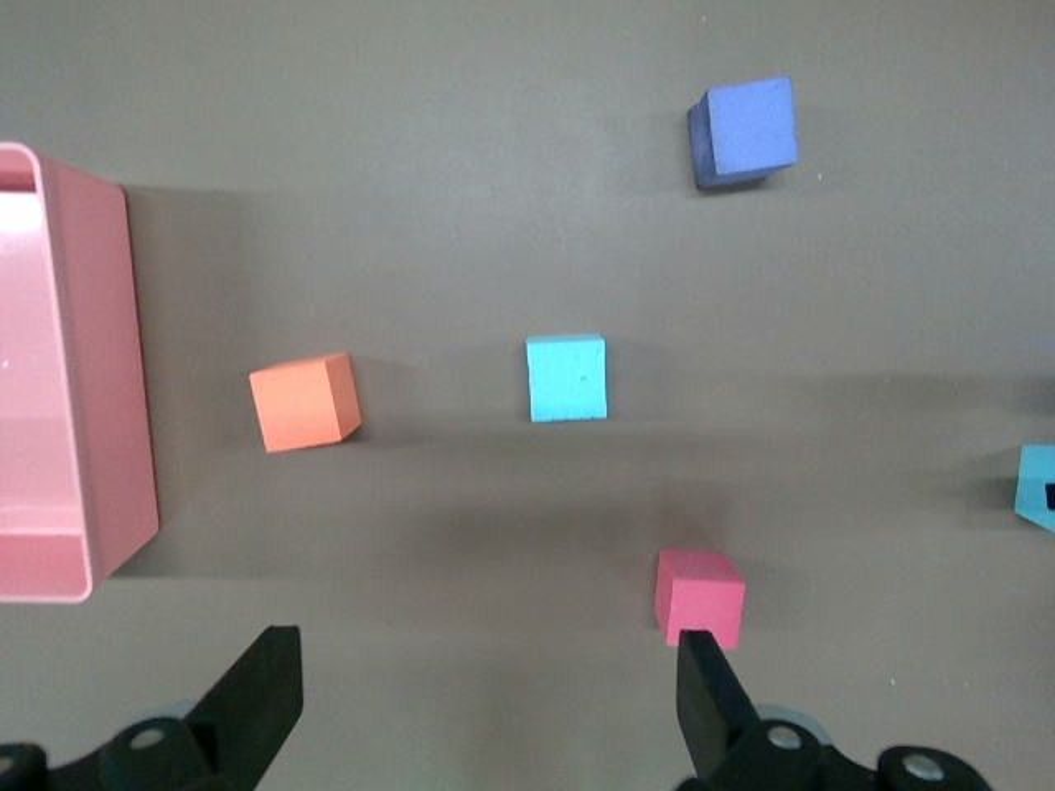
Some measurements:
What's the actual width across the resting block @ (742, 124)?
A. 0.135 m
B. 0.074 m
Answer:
B
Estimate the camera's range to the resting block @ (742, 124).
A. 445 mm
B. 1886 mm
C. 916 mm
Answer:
A
